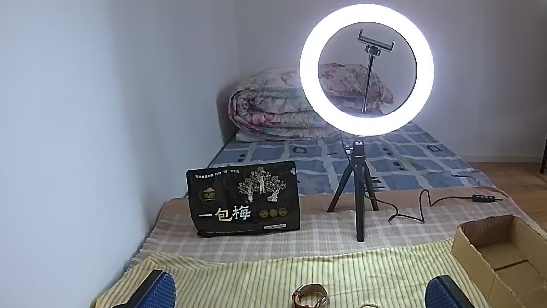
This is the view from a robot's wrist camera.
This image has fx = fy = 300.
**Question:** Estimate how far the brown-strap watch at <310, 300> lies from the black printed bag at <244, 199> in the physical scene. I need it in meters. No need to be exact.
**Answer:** approx. 0.26 meters

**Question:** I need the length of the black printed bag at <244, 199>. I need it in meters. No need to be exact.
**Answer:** approx. 0.23 meters

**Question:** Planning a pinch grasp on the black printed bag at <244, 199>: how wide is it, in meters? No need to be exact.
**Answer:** approx. 0.15 meters

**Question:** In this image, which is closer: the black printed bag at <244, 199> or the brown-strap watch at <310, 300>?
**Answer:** the brown-strap watch

